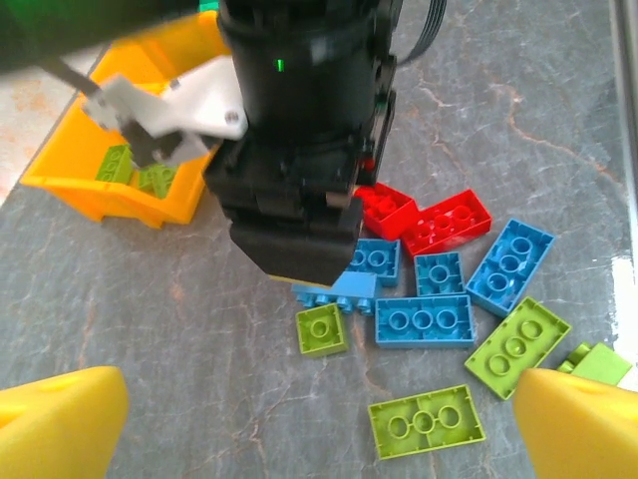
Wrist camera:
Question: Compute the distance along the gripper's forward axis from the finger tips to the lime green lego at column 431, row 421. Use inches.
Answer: Approximately 4.0 inches.

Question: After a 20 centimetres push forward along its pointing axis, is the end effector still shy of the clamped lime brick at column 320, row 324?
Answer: Nope

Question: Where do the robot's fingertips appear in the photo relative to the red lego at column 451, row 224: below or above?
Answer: In the photo, the robot's fingertips are below the red lego at column 451, row 224.

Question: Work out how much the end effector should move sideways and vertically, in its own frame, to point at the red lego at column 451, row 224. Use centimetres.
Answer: The gripper should go 9.9 centimetres right and 4.5 centimetres down.

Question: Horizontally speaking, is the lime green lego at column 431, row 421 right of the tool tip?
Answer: Yep

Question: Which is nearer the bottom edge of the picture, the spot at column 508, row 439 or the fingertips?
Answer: The spot at column 508, row 439 is nearer the bottom of the picture than the fingertips.

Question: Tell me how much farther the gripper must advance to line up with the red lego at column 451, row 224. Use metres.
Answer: The red lego at column 451, row 224: 0.203 metres.

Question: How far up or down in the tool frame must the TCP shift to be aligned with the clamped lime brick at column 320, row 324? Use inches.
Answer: The gripper should go 4.4 inches down.

